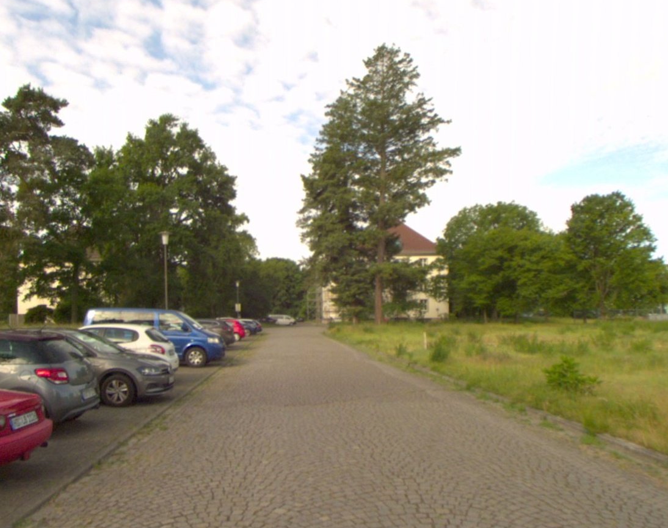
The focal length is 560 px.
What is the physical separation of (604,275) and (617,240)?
354cm

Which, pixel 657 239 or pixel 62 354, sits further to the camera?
pixel 657 239

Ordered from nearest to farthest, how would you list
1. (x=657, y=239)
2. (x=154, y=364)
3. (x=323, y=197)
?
1. (x=154, y=364)
2. (x=657, y=239)
3. (x=323, y=197)

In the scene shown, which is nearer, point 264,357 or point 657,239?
point 264,357

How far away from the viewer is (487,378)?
508 inches

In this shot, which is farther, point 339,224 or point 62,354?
point 339,224

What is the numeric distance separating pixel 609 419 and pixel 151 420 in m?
7.07

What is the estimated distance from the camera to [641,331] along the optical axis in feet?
125

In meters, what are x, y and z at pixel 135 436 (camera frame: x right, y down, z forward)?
(-2.98, 2.54, 7.78)

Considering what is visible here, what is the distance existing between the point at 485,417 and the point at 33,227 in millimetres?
42487

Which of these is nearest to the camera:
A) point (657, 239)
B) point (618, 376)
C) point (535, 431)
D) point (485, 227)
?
point (535, 431)

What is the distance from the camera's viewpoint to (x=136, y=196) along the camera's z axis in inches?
2566

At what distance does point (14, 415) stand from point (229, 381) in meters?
9.90

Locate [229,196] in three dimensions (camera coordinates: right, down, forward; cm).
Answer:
(-1319, -811, 6841)

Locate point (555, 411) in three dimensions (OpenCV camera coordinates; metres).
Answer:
(3.39, 2.31, 8.89)

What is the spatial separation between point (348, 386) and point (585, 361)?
28.7 ft

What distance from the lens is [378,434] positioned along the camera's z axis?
7.67 meters

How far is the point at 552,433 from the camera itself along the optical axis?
27.2ft

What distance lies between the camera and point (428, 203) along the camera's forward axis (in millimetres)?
57563

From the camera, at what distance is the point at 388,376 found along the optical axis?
605 inches

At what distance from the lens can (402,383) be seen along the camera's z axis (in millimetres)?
13710

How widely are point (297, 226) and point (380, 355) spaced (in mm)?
42214

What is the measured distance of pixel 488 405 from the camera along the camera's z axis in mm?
10572
